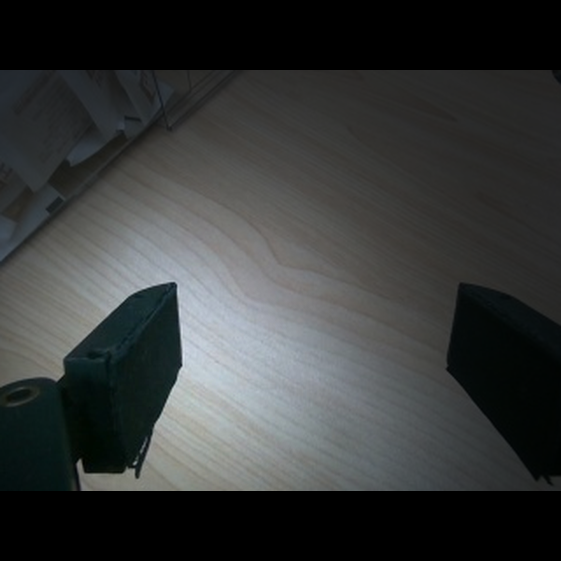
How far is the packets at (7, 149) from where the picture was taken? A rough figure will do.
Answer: 0.17 m
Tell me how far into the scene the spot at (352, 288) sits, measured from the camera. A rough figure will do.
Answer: 0.20 m
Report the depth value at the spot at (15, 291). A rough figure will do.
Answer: 0.19 m
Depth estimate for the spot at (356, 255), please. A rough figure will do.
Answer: 0.21 m
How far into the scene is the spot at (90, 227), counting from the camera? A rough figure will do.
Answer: 0.21 m
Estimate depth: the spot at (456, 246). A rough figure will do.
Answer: 0.21 m
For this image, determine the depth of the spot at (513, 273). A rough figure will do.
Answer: 0.20 m
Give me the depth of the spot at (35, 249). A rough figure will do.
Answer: 0.20 m
